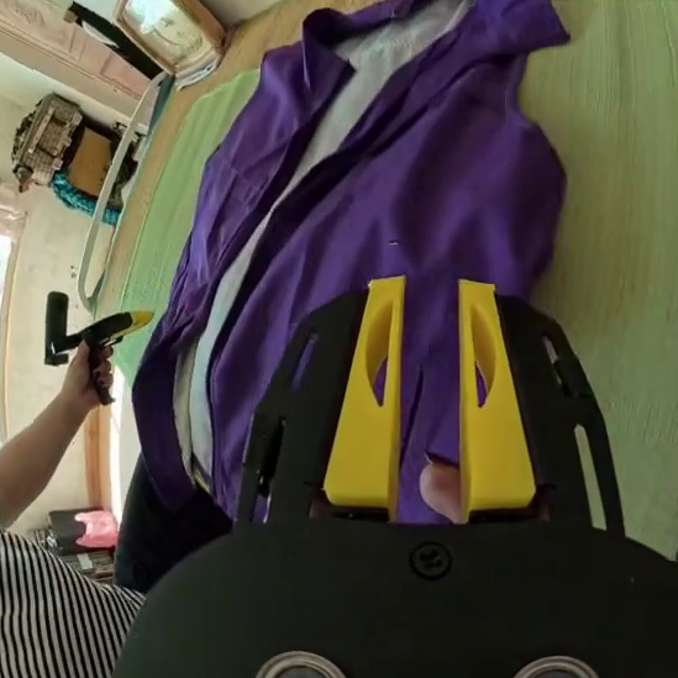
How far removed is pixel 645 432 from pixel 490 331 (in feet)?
0.597

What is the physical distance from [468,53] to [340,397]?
0.337m

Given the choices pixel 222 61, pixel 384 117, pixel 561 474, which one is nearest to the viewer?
pixel 561 474

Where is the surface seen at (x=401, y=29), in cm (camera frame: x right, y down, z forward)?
(5.0, -36.4, 30.1)

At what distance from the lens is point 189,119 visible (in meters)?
0.740

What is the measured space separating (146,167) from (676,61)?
1.203 meters

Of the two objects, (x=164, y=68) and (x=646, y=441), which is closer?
(x=646, y=441)

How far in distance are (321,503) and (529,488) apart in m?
0.041

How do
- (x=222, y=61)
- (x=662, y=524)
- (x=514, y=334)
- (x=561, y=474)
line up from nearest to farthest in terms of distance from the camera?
(x=561, y=474) < (x=514, y=334) < (x=662, y=524) < (x=222, y=61)

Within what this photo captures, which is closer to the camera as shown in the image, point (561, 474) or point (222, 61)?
point (561, 474)

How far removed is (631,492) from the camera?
162 millimetres

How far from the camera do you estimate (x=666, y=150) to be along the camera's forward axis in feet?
0.486

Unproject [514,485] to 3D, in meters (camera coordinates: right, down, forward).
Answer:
(0.032, 0.030, 0.059)

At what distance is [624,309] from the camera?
0.177 meters

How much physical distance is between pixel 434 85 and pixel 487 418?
314mm

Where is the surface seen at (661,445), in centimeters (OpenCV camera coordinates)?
(19.9, 7.9, 15.3)

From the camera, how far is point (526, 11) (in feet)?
0.638

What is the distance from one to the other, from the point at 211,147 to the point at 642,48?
0.697 meters

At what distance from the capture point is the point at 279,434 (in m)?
0.080

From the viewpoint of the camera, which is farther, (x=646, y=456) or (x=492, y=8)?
(x=492, y=8)

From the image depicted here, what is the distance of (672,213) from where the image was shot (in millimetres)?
150

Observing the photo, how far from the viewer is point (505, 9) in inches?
8.04

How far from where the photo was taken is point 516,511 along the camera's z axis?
0.189 ft
